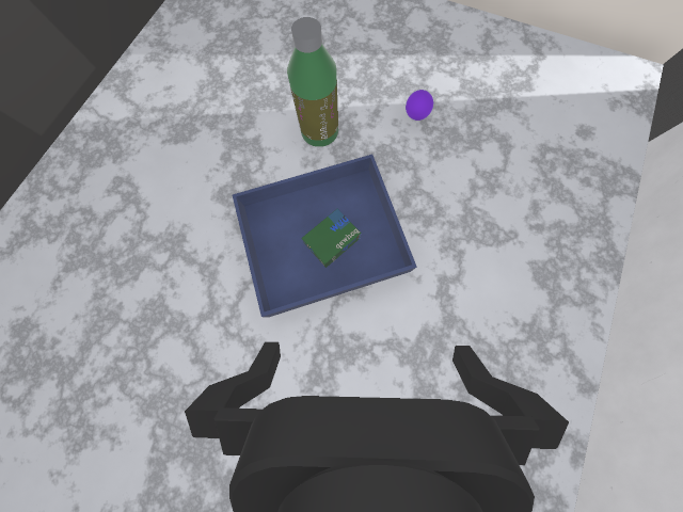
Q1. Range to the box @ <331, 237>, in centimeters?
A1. 34.1 centimeters

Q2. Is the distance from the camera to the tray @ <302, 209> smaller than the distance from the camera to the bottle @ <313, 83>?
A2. No

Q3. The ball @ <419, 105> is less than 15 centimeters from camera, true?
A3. No

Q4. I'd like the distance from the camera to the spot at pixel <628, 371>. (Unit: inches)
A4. 16.4 inches

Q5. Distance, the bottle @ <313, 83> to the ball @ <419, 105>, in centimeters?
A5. 16.4 centimeters

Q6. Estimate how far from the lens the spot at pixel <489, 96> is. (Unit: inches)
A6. 16.6 inches

